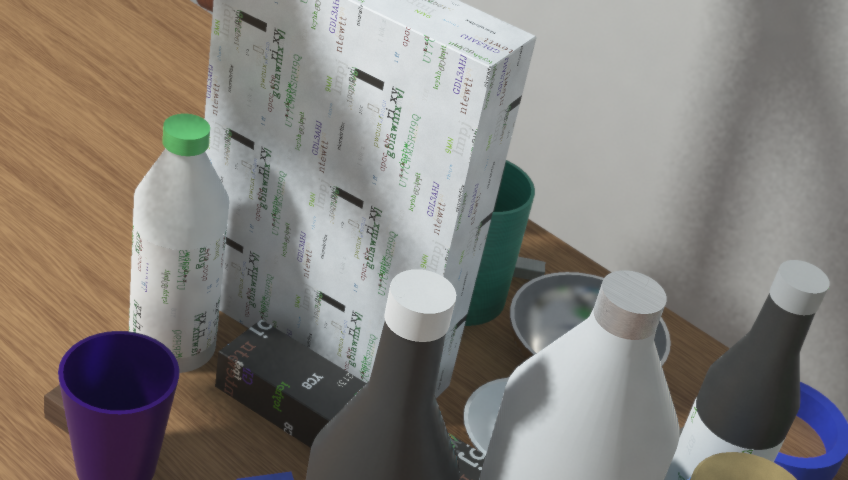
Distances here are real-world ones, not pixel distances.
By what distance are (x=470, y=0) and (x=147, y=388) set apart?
86.1cm

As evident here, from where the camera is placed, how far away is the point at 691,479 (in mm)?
732

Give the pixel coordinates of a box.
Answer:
[357, 158]

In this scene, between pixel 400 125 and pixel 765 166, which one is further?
pixel 765 166

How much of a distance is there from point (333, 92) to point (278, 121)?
0.057 metres

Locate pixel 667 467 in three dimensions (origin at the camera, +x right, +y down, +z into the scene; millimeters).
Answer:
(117, 109, 626)

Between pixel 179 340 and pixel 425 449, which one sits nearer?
pixel 425 449

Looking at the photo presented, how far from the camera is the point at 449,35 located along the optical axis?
772mm

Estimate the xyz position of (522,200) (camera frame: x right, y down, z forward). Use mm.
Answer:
(77, -31, 1016)

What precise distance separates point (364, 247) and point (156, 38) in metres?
0.513

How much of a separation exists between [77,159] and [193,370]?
271mm

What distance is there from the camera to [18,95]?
1173 mm

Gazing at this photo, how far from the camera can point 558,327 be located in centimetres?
104.0

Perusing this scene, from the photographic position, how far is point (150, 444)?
81.6 cm

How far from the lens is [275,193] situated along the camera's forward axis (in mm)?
900

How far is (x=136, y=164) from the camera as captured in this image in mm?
1122

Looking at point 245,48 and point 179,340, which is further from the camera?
point 179,340

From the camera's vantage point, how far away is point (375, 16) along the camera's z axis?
0.781m

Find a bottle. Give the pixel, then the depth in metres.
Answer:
(179, 245), 0.862 metres
